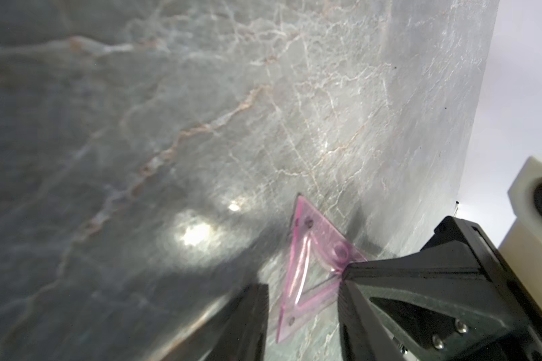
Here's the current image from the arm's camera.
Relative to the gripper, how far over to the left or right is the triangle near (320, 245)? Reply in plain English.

Approximately 1.2 cm to the right.

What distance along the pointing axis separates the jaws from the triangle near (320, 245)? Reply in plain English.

Something like 3.0 cm.

